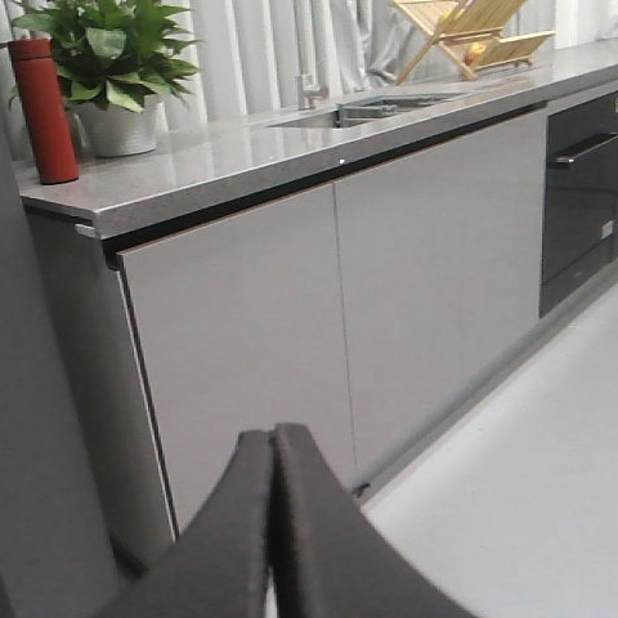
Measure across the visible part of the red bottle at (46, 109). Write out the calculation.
Actual size ≈ 6.6 cm
Edges: (24, 115), (63, 106)
Apparent size = sqrt((63 - 24)^2 + (115 - 106)^2) = 40 px
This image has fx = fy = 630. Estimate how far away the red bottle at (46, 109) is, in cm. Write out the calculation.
Depth = focal length * actual size / apparent size = 630 * 6.6 / 40 = 104.0 cm
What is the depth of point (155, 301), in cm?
100.1
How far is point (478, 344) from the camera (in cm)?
183.0
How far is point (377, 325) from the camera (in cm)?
142.2
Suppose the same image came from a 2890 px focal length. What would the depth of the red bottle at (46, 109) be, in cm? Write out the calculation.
Depth = focal length * actual size / apparent size = 2890 * 6.6 / 40 = 476.9 cm
